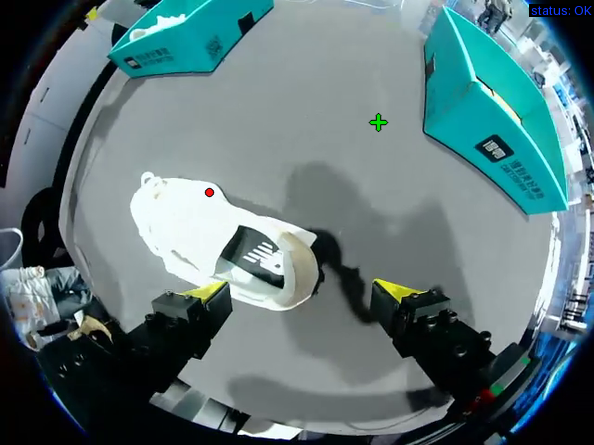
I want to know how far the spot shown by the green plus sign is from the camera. 25.8 centimeters.
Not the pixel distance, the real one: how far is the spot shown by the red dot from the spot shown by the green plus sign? I get 26.7 centimeters.
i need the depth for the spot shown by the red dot 25.6 centimeters from the camera.
